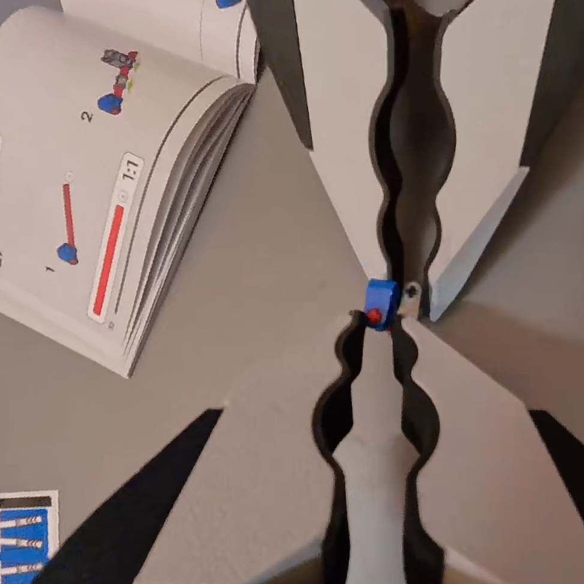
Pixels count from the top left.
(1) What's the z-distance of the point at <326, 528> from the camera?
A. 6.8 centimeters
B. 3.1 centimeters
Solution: A
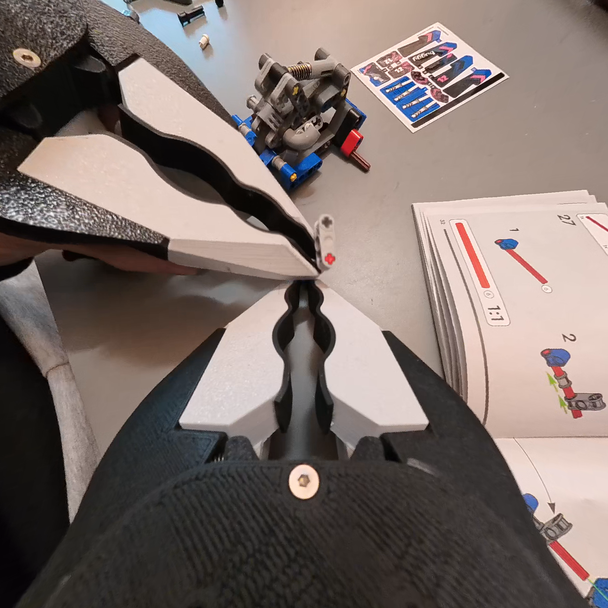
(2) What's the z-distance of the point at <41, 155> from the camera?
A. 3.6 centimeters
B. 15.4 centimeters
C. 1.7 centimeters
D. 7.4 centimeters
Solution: D
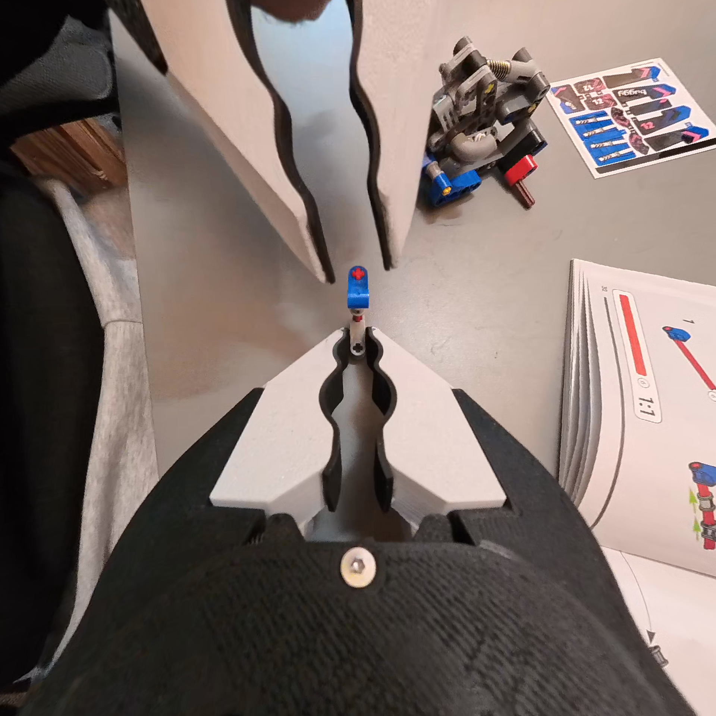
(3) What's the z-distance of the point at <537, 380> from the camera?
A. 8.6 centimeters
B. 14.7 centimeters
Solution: B
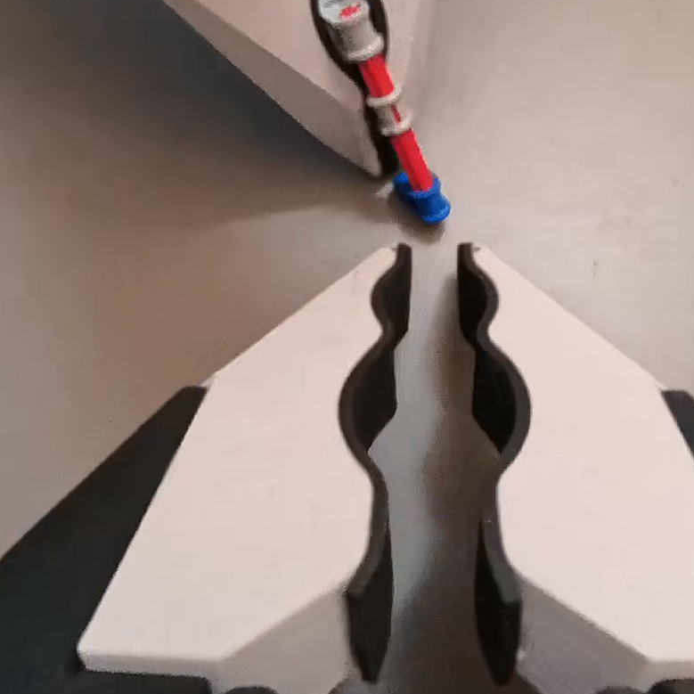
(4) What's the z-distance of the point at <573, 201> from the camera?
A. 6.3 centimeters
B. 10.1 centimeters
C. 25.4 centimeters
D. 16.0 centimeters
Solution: D
